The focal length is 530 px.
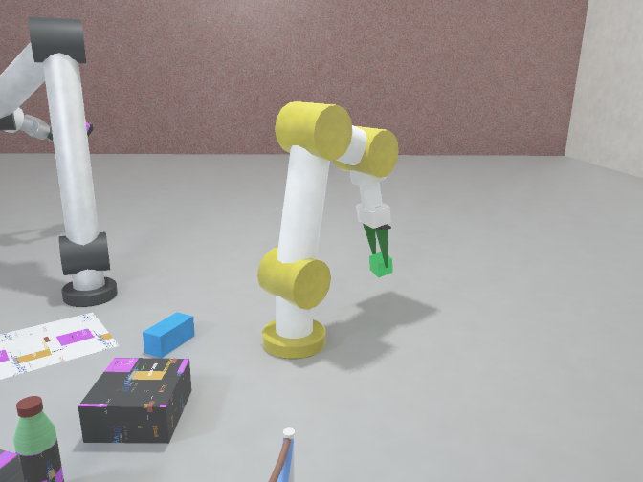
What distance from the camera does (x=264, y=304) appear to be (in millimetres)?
1398

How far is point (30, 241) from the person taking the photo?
187.4cm

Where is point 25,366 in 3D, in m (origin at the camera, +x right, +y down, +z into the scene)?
(-0.604, 0.257, 1.098)

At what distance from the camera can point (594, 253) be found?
6.008 ft

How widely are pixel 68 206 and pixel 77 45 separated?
0.382 meters

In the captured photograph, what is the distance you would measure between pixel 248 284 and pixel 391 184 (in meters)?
1.589

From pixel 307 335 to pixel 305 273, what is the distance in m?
0.158

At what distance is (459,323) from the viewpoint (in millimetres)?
1304

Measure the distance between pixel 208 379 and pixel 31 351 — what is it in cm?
41.2

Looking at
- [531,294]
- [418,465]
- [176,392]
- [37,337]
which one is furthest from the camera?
[531,294]

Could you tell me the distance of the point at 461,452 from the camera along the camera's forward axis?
33.81 inches

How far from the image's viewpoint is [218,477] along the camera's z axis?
80.5cm

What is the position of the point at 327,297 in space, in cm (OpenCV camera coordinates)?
(1.8, 15.6, 144.4)

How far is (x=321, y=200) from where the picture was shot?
3.604ft

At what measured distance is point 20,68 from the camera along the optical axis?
130.6cm

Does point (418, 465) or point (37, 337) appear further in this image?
point (37, 337)

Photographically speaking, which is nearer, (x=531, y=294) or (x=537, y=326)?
(x=537, y=326)
